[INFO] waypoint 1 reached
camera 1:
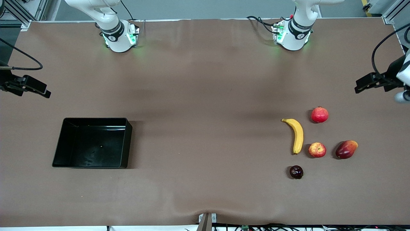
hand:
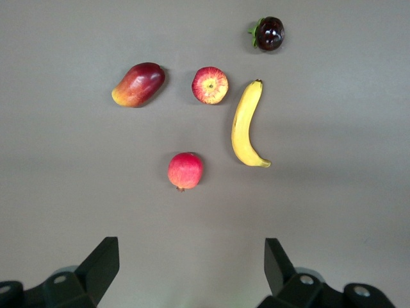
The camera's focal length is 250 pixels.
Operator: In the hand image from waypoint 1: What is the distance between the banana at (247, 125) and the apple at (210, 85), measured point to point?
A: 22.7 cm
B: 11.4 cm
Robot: B
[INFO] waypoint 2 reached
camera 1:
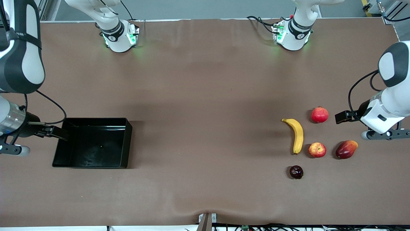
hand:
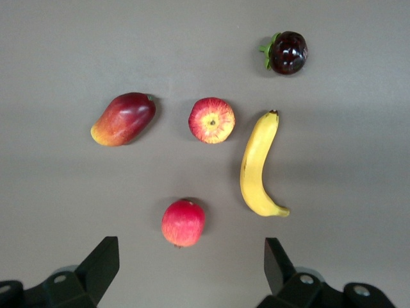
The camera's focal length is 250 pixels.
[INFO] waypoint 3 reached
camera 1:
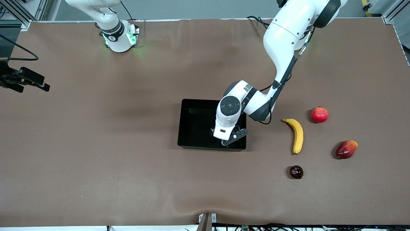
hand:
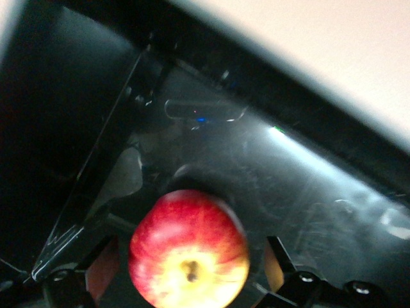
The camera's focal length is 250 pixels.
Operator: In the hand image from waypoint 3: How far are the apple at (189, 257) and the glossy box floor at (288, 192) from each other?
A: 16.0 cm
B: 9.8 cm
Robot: B
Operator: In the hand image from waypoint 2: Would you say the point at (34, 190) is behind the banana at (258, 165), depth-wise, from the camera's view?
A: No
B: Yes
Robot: B
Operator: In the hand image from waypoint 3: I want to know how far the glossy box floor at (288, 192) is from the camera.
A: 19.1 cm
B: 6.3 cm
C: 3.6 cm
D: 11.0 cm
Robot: A
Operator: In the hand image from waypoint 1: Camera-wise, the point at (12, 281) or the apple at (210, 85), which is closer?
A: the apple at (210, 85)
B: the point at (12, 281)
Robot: B
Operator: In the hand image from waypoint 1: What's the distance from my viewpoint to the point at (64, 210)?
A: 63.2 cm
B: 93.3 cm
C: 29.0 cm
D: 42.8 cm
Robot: A
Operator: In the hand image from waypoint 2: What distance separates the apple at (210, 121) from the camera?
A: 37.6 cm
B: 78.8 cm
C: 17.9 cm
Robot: A
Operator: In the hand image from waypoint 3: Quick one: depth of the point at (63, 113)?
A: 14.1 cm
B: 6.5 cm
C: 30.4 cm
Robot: A
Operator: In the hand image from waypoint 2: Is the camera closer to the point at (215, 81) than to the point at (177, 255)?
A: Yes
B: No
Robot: A
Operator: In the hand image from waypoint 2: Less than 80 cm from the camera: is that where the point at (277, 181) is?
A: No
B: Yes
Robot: B
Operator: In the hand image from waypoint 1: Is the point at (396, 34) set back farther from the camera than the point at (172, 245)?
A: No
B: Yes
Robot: A
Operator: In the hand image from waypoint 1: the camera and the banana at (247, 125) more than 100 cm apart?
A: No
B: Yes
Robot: A
